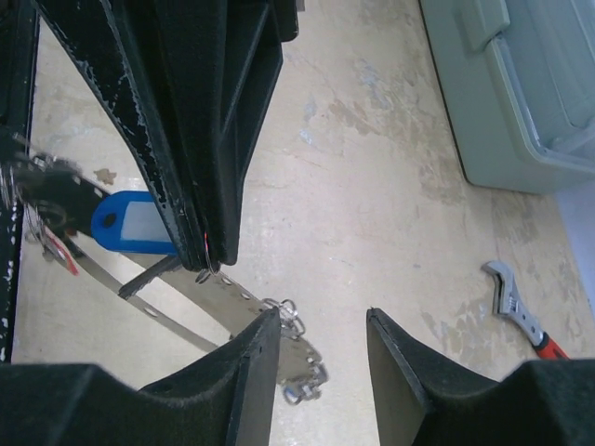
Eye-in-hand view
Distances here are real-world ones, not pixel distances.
Input: how far apart point (x=583, y=204) and point (x=413, y=351)
Output: 27.2 in
Input: What's the depth to point (x=67, y=260)?
Output: 12.1 in
Input: Work out how far point (x=512, y=281) is from the camera's viewpoint.
Output: 19.6 in
Input: Tell me: point (x=583, y=204) or point (x=497, y=37), which is nearer the camera?
Output: point (x=497, y=37)
Input: For the log: distance between point (x=387, y=109) and point (x=512, y=281)?
Output: 10.9 in
Input: How far is it from point (x=431, y=53) over to point (x=497, y=37)?
Output: 5.3 in
Input: Quick one: depth of point (x=431, y=53)?
Output: 24.0 in
